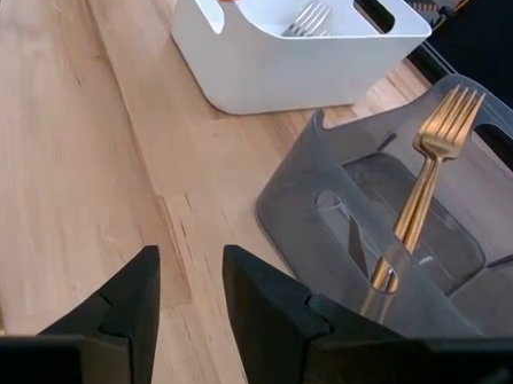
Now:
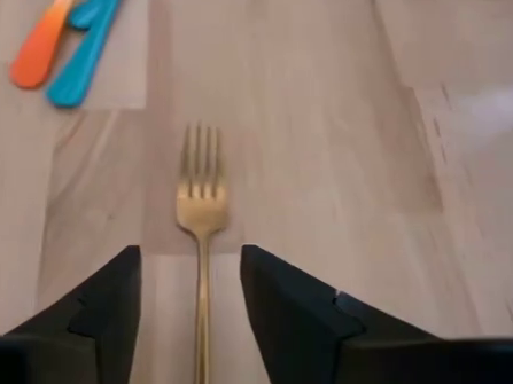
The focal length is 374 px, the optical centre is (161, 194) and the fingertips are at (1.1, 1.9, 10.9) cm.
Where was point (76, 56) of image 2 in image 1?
out of view
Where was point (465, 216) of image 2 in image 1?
[208, 302]
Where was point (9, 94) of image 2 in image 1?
out of view
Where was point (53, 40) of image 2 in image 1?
out of view
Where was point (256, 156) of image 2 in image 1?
[31, 285]
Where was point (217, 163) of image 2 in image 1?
out of view
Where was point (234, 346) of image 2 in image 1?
out of view
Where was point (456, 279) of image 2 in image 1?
[206, 360]
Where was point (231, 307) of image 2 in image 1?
out of view
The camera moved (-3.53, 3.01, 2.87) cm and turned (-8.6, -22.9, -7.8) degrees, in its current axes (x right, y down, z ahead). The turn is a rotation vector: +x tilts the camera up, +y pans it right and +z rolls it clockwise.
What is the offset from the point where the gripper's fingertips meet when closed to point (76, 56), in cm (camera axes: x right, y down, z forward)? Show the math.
Match in image 1: out of view, so can't triangulate
Depth ≈ 20.8 cm
Right of the camera = (x - centre x) · depth / focal length = (76 - 161) · 20.8 / 374 = -4.7 cm
Down from the camera = (y - centre y) · depth / focal length = (56 - 194) · 20.8 / 374 = -7.7 cm
Offset = (right, down, depth) - fingertips = (-4.7, -7.7, 20.8) - (1.1, 1.9, 10.9) = (-5.8, -9.6, 9.9) cm
Between the fingers? no
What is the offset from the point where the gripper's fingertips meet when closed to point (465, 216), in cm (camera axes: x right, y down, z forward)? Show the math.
Match in image 1: (208, 302)
Lens distortion: small
Without the rotation = (208, 302) rotated by (8.6, 22.9, 7.8) degrees = (358, 270)
Shift in x = 358 - 465 = -107 px
Pixels from centre = 358 - 161 = 197 px
Depth = (focal length · move right - pixels from centre · move ahead) / shift = (374 · (-3.53) - 197 · 2.87) / (-107) = (-1320.22 - 565.39) / (-107) = -1885.61 / (-107) = 17.6 cm
Right of the camera ≈ 14.5 cm
Down from the camera ≈ 1.1 cm
Offset = (right, down, depth) - fingertips = (14.5, 1.1, 17.6) - (1.1, 1.9, 10.9) = (13.4, -0.8, 6.7) cm
Between the fingers? no
